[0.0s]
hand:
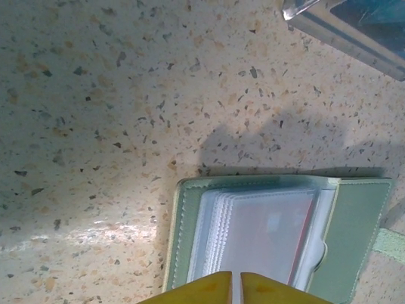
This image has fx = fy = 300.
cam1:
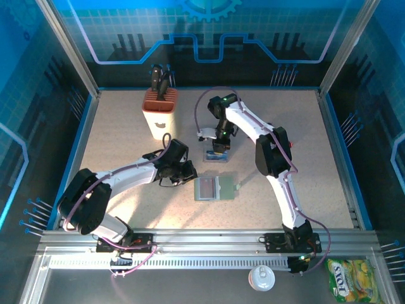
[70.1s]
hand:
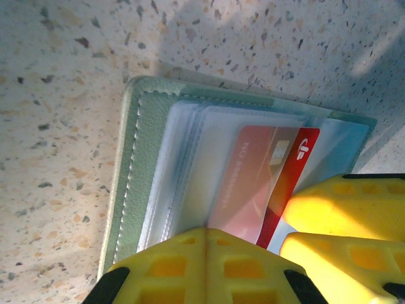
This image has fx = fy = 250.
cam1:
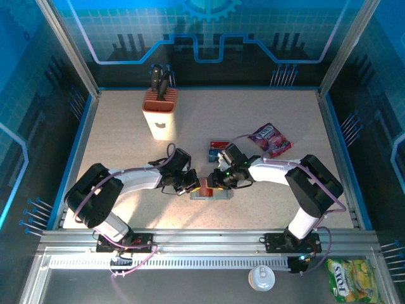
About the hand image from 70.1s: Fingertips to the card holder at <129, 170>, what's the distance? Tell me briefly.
The card holder at <129, 170> lies roughly 42 mm from the fingertips.
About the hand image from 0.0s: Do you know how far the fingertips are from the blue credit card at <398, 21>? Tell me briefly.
The blue credit card at <398, 21> lies roughly 138 mm from the fingertips.
